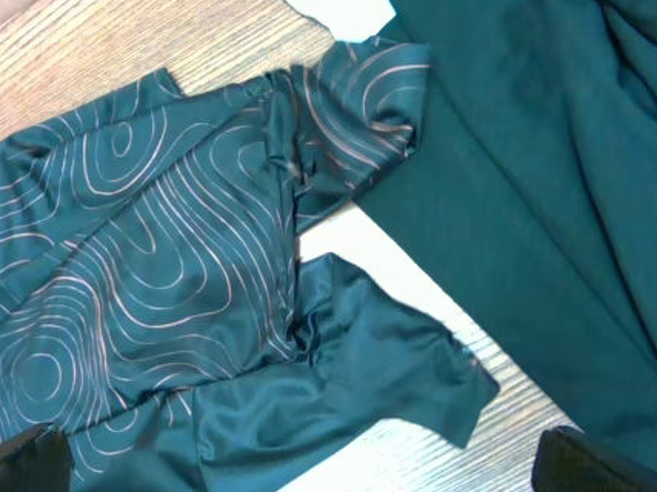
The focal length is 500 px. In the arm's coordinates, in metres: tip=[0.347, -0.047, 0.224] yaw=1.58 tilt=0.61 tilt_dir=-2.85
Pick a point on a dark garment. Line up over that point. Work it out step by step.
Dark garment: at (588, 203)
Where the gripper would land: (371, 378)
Offset right in the image ~ 0.129 m
Offset up in the image ~ 0.102 m
Image right, in the arm's axes = (cos(yaw), sin(yaw)) = (cos(1.58), sin(1.58)) = (-0.009, 1.000)
Image up, in the arm's axes = (-sin(yaw), cos(yaw)) = (-1.000, -0.009)
Move = offset right * image right + offset up * image up = 0.129 * (-0.009, 1.000) + 0.102 * (-1.000, -0.009) = (-0.103, 0.128) m
Target = tip + move = (0.347, -0.047) + (-0.103, 0.128) = (0.244, 0.081) m
Distance to move = sqrt((-0.103)**2 + 0.128**2) = 0.164 m
Lined up before the move (within 0.02 m)? 0.164 >= 0.02, so no
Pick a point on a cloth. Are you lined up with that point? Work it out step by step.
Cloth: at (82, 294)
Where the gripper would land: (371, 378)
Offset right in the image ~ -0.215 m
Offset up in the image ~ 0.057 m
Image right, in the arm's axes = (cos(yaw), sin(yaw)) = (cos(1.58), sin(1.58)) = (-0.009, 1.000)
Image up, in the arm's axes = (-sin(yaw), cos(yaw)) = (-1.000, -0.009)
Move = offset right * image right + offset up * image up = -0.215 * (-0.009, 1.000) + 0.057 * (-1.000, -0.009) = (-0.055, -0.216) m
Target = tip + move = (0.347, -0.047) + (-0.055, -0.216) = (0.292, -0.263) m
Distance to move = sqrt((-0.055)**2 + (-0.216)**2) = 0.223 m
Lined up (within 0.02 m)? 0.223 >= 0.02, so no
